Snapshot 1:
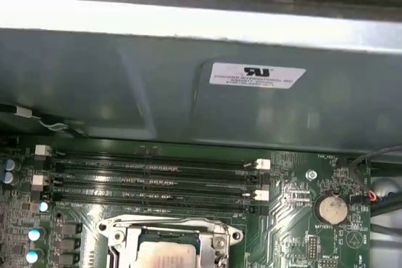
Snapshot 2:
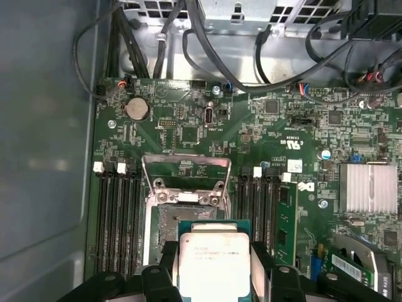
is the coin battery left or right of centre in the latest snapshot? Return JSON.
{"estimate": "left"}
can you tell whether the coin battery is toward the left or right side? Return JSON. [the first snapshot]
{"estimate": "right"}
